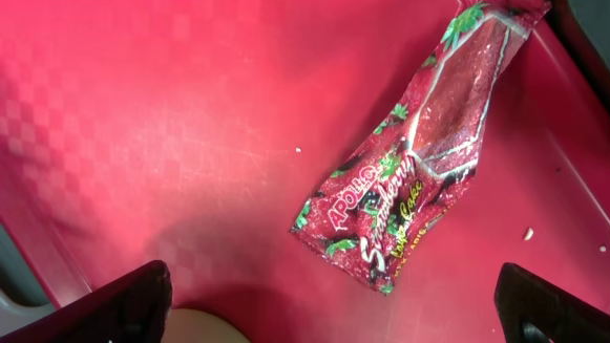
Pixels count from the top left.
Relative move from jaws to the red tray at pixel (187,70)?
(A) right by 7.6 centimetres, up by 3.7 centimetres and forward by 10.6 centimetres
(B) right by 7.6 centimetres, down by 3.7 centimetres and forward by 10.6 centimetres
(C) left by 7.6 centimetres, down by 3.7 centimetres and forward by 10.6 centimetres
(D) left by 7.6 centimetres, up by 3.7 centimetres and forward by 10.6 centimetres
(D) left by 7.6 centimetres, up by 3.7 centimetres and forward by 10.6 centimetres
